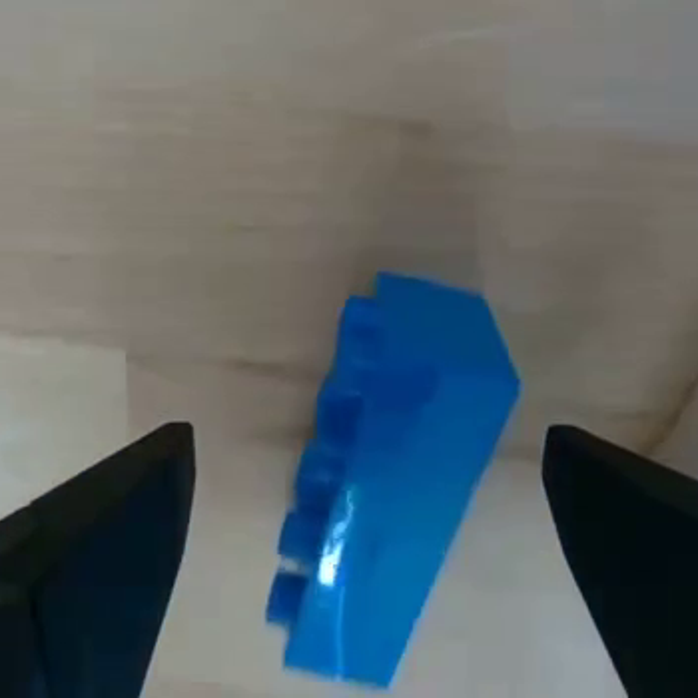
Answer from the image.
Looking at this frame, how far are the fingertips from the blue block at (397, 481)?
That's about 0.8 in.

